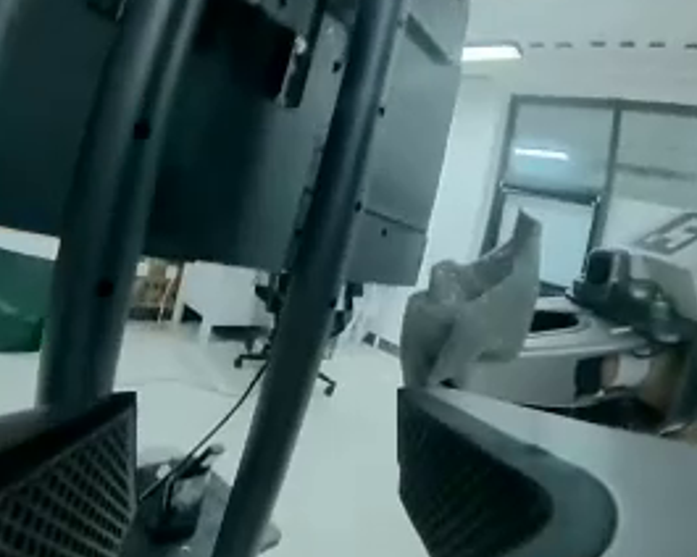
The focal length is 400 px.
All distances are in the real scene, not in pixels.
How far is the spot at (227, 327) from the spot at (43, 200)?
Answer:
278 cm
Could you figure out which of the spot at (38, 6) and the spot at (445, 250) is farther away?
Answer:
the spot at (445, 250)
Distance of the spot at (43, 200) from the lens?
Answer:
23 cm
